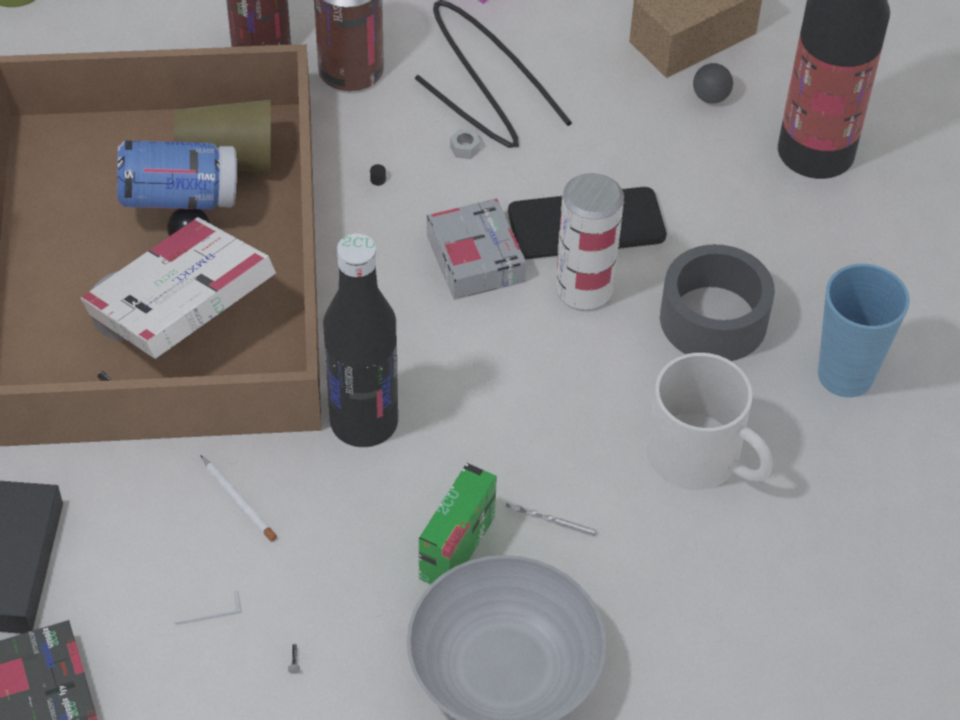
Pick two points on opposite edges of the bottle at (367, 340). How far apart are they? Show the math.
Actual size: about 5.9 cm
Opposite edges: (324, 341), (396, 340)
Apparent size = sqrt((396 - 324)^2 + (341 - 340)^2) = 72 px
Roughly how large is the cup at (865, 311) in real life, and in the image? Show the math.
Actual size: about 12.1 cm
Opposite edges: (857, 395), (870, 264)
Apparent size = sqrt((870 - 857)^2 + (395 - 264)^2) = 132 px
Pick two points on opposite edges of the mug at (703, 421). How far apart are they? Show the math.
Actual size: about 11.6 cm
Opposite edges: (693, 353), (714, 486)
Apparent size = sqrt((714 - 693)^2 + (486 - 353)^2) = 135 px
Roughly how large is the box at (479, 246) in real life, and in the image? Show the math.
Actual size: about 7.4 cm
Opposite edges: (436, 258), (515, 238)
Apparent size = sqrt((515 - 436)^2 + (258 - 238)^2) = 81 px
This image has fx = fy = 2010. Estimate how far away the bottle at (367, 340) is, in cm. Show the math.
Distance from the camera = focal length * actual size / apparent size = 2010 * 5.9 / 72 = 164.7 cm
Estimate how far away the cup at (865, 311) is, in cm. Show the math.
Distance from the camera = focal length * actual size / apparent size = 2010 * 12.1 / 132 = 184.2 cm
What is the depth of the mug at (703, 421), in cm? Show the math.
Distance from the camera = focal length * actual size / apparent size = 2010 * 11.6 / 135 = 172.7 cm
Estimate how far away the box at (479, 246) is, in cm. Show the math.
Distance from the camera = focal length * actual size / apparent size = 2010 * 7.4 / 81 = 183.6 cm
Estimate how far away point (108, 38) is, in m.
2.030
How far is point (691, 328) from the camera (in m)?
1.772
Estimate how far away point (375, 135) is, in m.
1.957
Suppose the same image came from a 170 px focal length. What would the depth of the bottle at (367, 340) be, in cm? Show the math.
Distance from the camera = focal length * actual size / apparent size = 170 * 5.9 / 72 = 13.9 cm
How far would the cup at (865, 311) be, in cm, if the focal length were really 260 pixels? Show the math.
Distance from the camera = focal length * actual size / apparent size = 260 * 12.1 / 132 = 23.8 cm
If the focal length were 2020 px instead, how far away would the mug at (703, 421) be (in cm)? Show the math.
Distance from the camera = focal length * actual size / apparent size = 2020 * 11.6 / 135 = 173.6 cm
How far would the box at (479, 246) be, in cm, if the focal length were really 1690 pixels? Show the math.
Distance from the camera = focal length * actual size / apparent size = 1690 * 7.4 / 81 = 154.4 cm
